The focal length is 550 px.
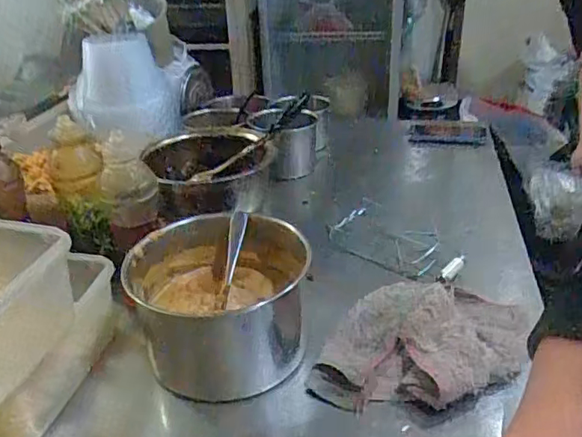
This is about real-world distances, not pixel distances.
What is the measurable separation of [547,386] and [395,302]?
0.33m

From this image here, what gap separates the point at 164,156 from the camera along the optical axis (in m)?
0.89

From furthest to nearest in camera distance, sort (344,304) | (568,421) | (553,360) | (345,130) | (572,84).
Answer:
(572,84)
(345,130)
(344,304)
(553,360)
(568,421)

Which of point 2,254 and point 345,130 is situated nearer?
point 2,254

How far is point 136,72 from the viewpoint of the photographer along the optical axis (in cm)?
103.7

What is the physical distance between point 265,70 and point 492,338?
4.256ft

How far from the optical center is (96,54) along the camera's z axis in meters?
0.96

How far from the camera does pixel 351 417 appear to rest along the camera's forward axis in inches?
21.34

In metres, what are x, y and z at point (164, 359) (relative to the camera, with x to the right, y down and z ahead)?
(-0.138, 0.155, 0.606)

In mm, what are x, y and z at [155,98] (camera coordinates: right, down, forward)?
(-264, -233, 1073)

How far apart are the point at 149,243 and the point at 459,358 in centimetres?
35.7

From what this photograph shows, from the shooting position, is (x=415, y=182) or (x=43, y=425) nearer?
(x=43, y=425)

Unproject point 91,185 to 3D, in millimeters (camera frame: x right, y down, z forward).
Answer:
(-250, -41, 692)

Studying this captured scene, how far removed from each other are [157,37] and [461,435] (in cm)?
96.4

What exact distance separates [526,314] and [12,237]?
557mm

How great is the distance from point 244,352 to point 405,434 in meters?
0.19

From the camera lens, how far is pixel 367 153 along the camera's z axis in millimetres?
1243

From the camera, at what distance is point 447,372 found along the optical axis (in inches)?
21.33

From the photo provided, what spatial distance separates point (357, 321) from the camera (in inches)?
24.57

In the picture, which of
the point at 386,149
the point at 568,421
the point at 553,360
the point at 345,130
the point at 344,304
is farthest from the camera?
the point at 386,149

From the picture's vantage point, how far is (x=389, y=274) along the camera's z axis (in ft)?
2.47

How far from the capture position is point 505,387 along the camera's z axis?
0.55 meters

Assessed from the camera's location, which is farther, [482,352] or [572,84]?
[572,84]
